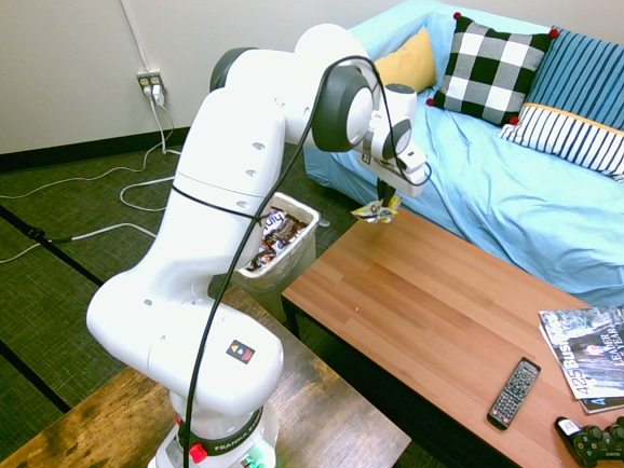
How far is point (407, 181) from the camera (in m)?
1.032
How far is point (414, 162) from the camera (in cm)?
99.4
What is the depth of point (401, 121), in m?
0.900
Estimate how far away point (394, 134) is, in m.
0.880
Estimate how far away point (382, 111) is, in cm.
90.3
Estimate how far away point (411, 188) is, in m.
1.025
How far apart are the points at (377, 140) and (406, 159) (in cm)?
13.5
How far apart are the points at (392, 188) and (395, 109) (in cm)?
24.9
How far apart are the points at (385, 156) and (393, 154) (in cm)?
1.7
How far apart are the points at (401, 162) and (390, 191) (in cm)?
13.2
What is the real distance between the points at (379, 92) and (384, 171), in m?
0.421
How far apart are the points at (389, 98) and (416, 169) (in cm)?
18.3
